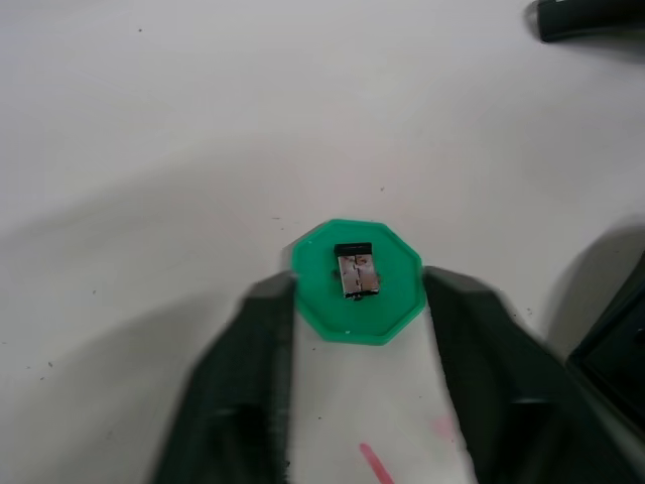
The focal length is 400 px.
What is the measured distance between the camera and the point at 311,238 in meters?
0.141

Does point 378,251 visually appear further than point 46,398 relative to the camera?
Yes

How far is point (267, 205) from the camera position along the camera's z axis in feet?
0.500

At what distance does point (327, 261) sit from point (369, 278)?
1.6 centimetres

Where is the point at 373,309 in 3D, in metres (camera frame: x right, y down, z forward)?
(0.017, 0.021, 0.127)

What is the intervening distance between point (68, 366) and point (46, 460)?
0.080ft

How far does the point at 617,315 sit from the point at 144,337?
0.475 feet

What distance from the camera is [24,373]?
0.114m

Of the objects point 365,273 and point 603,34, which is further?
point 603,34

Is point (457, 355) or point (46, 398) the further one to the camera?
point (46, 398)

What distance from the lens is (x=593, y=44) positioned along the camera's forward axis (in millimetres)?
227

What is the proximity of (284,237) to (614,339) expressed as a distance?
0.108 metres

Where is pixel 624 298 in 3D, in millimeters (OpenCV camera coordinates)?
(96, 18, 123)

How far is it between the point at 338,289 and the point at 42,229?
0.353 ft

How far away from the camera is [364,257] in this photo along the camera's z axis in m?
0.135

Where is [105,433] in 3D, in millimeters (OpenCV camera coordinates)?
(-58, 51, 107)

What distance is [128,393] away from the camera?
11.2 centimetres

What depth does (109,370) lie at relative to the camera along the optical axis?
0.379 ft

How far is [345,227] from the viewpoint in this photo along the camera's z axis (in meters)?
0.145

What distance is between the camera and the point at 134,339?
0.398 ft

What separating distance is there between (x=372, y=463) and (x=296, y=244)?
7.2 centimetres

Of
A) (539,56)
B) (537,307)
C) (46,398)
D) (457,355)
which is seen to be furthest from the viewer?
(539,56)

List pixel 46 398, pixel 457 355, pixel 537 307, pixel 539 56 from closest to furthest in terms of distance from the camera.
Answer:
pixel 457 355 → pixel 46 398 → pixel 537 307 → pixel 539 56
